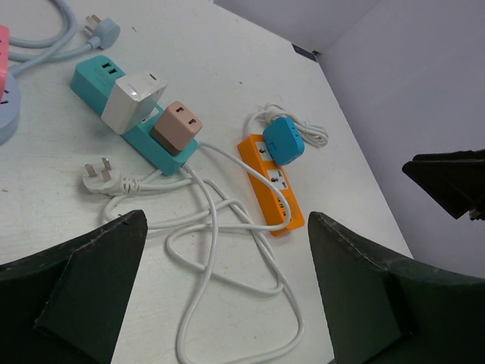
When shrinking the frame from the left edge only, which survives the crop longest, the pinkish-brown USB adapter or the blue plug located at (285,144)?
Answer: The blue plug
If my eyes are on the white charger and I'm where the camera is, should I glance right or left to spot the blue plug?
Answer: Right
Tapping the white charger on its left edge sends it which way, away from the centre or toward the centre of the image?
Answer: Toward the centre
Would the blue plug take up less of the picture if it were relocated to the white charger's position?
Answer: No
